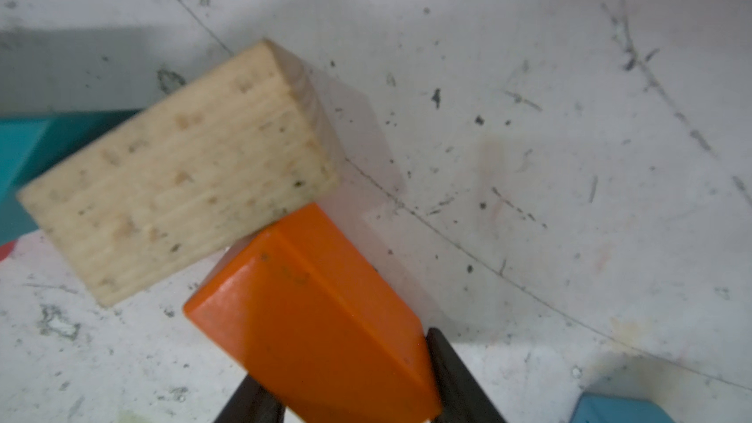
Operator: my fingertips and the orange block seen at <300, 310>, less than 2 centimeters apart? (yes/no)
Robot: No
